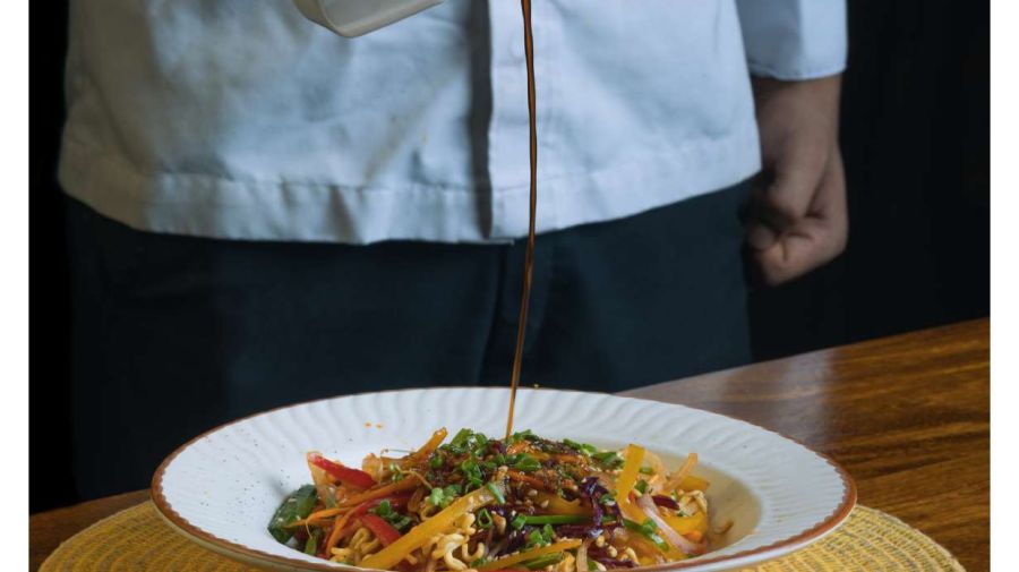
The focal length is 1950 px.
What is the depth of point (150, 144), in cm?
108.2
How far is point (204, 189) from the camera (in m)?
1.075
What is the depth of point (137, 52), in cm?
108.5
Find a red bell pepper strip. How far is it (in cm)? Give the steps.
Location: (342, 472)
Edge pixels: (308, 457), (374, 485)
Size in pixels = √((374 - 308)² + (485 - 457)²) = 72 px
True size ≈ 2.9 cm
Depth = focal length × true size / size in pixels = 1950 × 2.9 / 72 = 78.5 cm
